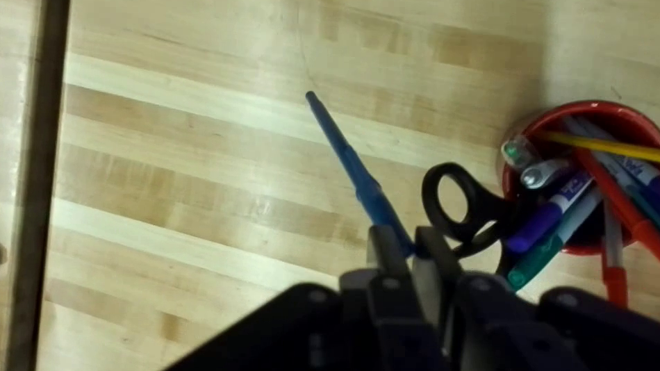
<question>How far is the surface at column 158, row 183 to the surface at column 563, row 262?
A: 13 inches
B: 19 inches
C: 9 inches
D: 6 inches</question>
<answer>A</answer>
<question>Which lies at a shorter distance from the camera: the surface at column 158, row 183 or the surface at column 452, row 265?
A: the surface at column 452, row 265
B: the surface at column 158, row 183</question>
<answer>A</answer>
<question>distance from the surface at column 440, row 176 to the surface at column 230, row 221?
A: 9 inches
B: 5 inches
C: 3 inches
D: 14 inches</question>
<answer>A</answer>
<question>Of the surface at column 225, row 21 and the surface at column 440, row 176, which one is farther from the camera?
A: the surface at column 225, row 21
B: the surface at column 440, row 176</question>
<answer>A</answer>
